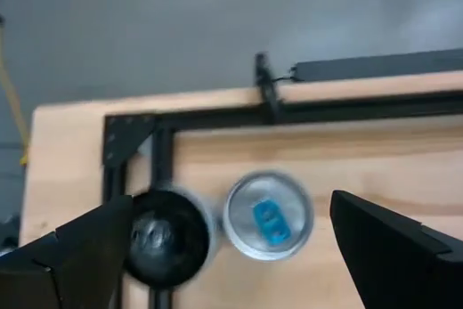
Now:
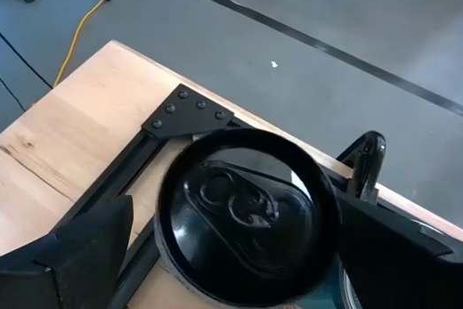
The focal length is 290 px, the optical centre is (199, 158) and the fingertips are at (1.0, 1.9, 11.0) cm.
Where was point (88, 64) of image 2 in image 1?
[36, 140]
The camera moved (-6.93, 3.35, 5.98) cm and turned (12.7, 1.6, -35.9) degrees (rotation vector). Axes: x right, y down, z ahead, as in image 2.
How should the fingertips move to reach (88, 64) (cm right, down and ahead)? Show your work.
Match in image 1: (36, 140)
Lens distortion: small
Without the rotation = (36, 140) rotated by (-12.7, -1.6, 35.9) degrees = (52, 106)
Shift in y = 106 - 64 = 42 px
Pixels from centre = 106 - 158 = -52 px
Depth = (focal length · move down - pixels from centre · move ahead) / shift = (290 · 3.35 - (-52) · 5.98) / 42 = (971.5 - (-310.96)) / 42 = 1282.46 / 42 = 30.5 cm
Right of the camera ≈ -11.8 cm
Down from the camera ≈ -10.0 cm
Offset = (right, down, depth) - fingertips = (-11.8, -10.0, 30.5) - (1.0, 1.9, 11.0) = (-12.8, -11.9, 19.5) cm
Would closing now pinch that exact spot? no
